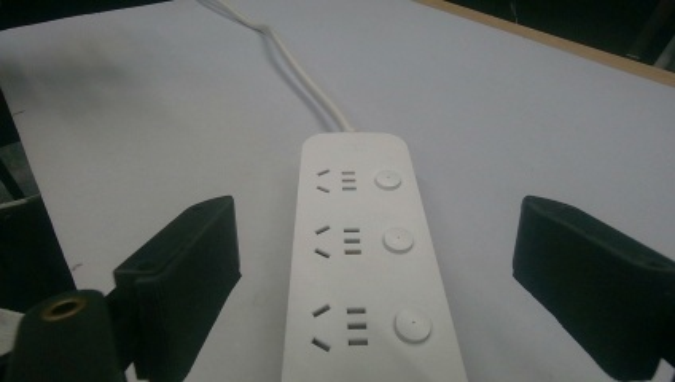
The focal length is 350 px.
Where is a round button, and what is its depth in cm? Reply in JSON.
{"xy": [411, 322], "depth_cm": 13.8}
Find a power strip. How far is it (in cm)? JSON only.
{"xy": [371, 330], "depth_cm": 13.7}
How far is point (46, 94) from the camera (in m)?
0.312
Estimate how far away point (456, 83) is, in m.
0.347
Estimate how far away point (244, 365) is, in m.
0.155
